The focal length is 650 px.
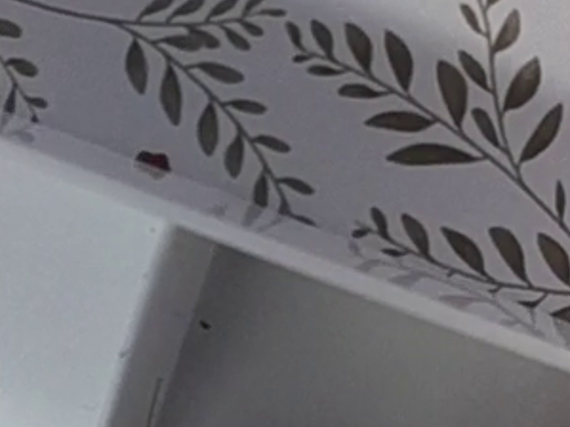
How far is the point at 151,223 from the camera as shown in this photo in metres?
0.09

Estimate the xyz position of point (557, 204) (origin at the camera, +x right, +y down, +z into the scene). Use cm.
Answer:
(3.9, -0.1, 8.9)

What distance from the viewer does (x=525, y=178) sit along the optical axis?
8.9cm

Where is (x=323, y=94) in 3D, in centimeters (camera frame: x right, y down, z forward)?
(0.5, -1.7, 9.0)

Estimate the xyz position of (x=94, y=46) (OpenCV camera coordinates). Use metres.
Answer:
(-0.028, -0.025, 0.091)

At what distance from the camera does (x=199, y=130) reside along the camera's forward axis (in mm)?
91

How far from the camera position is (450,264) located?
90mm

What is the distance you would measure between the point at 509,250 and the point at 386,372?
2.5 centimetres

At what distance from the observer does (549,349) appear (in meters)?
0.09

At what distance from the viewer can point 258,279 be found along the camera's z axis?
9.1 centimetres

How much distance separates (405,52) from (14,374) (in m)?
0.08

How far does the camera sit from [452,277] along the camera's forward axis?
0.297 feet

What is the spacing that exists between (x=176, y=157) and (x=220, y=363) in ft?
0.10

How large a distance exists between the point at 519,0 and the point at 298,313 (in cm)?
5.5

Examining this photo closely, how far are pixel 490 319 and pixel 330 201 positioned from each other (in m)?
0.03

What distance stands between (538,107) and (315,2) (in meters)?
0.04

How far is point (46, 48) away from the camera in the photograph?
3.61 inches

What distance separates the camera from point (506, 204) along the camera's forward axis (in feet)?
0.29
